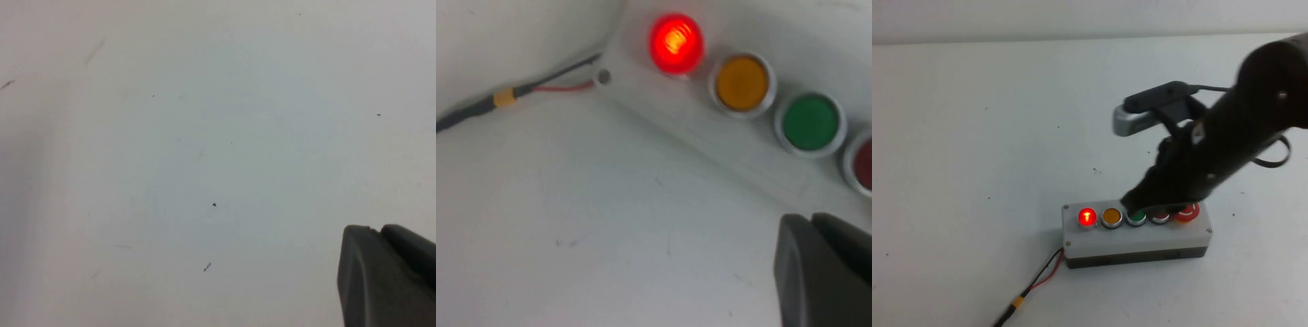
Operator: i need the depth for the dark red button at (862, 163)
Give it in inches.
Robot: 7.3 inches
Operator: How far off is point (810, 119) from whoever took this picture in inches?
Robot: 7.6 inches
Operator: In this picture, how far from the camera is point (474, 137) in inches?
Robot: 12.1 inches
